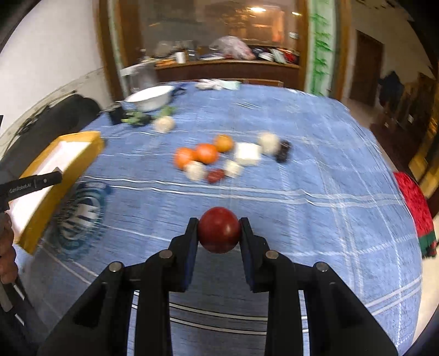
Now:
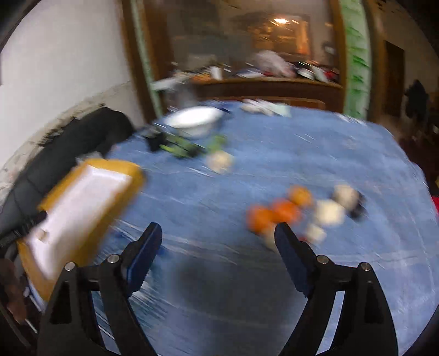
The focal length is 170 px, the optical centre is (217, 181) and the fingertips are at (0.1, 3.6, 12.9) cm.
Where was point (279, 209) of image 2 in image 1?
[200, 149]
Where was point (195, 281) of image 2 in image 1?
[129, 207]
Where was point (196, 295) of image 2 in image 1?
[129, 218]
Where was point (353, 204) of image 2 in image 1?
[276, 149]
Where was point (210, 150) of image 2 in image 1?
[158, 117]
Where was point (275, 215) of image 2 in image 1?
[196, 155]
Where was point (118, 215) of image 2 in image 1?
[83, 173]
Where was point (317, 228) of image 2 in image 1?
[237, 166]
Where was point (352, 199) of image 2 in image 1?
[275, 145]
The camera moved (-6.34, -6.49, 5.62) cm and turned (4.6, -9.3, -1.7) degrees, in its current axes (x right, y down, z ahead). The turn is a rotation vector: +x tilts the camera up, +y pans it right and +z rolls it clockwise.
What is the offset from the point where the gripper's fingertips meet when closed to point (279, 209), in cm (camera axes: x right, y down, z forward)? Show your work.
In image 1: (200, 149)
Lens distortion: too large to triangulate
Depth: about 20.2 cm
Right of the camera: about 7.9 cm
Down from the camera: about 3.5 cm
Offset = (right, down, depth) - fingertips = (7.9, 3.5, 20.2) - (0.1, 3.6, 12.9) = (7.8, -0.1, 7.3) cm
If I closed now, would that point be between the fingertips? no
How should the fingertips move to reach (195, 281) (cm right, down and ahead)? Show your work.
In image 1: (129, 207)
Lens distortion: too large to triangulate
Depth: about 16.8 cm
Right of the camera: about -2.5 cm
Down from the camera: about 11.6 cm
Offset = (right, down, depth) - fingertips = (-2.5, 11.6, 16.8) - (0.1, 3.6, 12.9) = (-2.6, 8.0, 3.9) cm
If I closed now, would that point be between the fingertips? no
